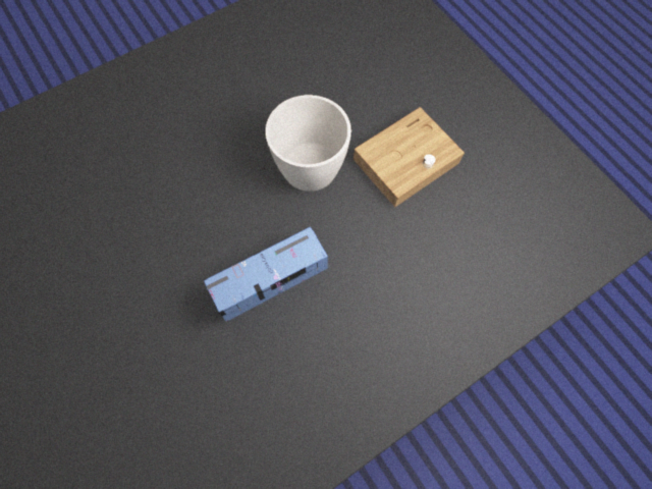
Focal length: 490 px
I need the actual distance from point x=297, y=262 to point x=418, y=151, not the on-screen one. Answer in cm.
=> 31.7
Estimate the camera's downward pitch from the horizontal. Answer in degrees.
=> 68
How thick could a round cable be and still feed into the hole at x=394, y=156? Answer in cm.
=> 2.6
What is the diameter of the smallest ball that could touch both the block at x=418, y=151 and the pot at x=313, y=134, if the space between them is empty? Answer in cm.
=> 2.4
